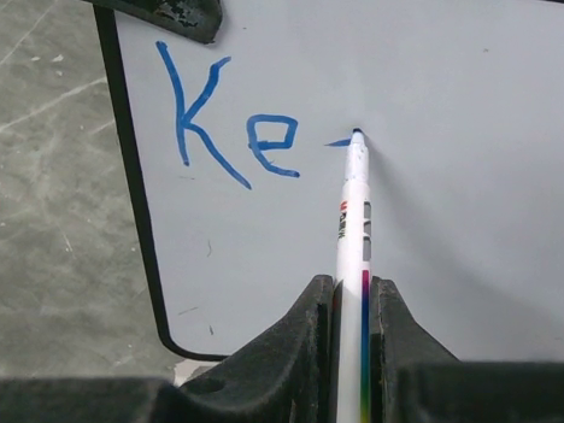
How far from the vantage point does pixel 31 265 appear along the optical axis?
0.333 metres

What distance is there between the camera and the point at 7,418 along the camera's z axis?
0.119ft

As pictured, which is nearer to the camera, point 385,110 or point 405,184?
point 385,110

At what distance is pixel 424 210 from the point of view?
0.217 meters

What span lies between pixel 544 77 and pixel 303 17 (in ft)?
0.282

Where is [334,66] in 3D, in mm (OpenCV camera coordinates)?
(19, -50, 181)

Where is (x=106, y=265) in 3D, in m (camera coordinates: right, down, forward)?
(-0.102, 0.032, 0.332)

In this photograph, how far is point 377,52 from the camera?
0.576 feet

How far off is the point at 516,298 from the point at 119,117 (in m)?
0.196

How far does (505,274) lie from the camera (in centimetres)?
23.6

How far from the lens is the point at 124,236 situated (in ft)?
1.102

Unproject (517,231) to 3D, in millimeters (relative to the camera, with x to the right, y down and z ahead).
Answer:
(104, 9, 218)

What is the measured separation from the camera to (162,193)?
0.747ft

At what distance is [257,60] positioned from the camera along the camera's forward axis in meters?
0.184

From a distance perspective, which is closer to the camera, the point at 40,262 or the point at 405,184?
the point at 405,184

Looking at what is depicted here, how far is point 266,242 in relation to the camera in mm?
239

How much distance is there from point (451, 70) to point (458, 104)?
0.045ft

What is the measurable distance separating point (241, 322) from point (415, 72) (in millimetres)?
157

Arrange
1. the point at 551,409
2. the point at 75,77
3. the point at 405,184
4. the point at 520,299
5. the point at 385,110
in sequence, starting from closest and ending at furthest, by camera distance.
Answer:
the point at 551,409, the point at 385,110, the point at 405,184, the point at 520,299, the point at 75,77

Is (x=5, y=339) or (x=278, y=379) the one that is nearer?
(x=278, y=379)

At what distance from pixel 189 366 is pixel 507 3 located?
25.5 cm

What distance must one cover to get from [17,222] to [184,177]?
0.167 meters

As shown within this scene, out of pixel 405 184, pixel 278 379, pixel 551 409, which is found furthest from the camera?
pixel 405 184
